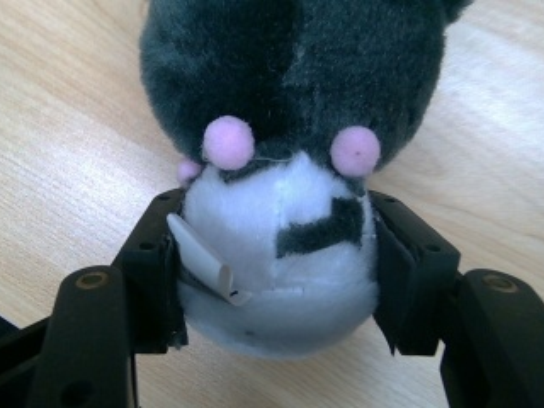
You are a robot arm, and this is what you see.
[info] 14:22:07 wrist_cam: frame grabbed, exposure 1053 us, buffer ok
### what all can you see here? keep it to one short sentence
a dark and white plush toy with pink pom-poms, black gripper fingers and a light wood-grain surface.

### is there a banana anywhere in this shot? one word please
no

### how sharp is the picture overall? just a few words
a bit soft and grainy

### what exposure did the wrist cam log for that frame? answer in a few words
1053 us

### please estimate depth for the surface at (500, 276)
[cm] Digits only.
7.5

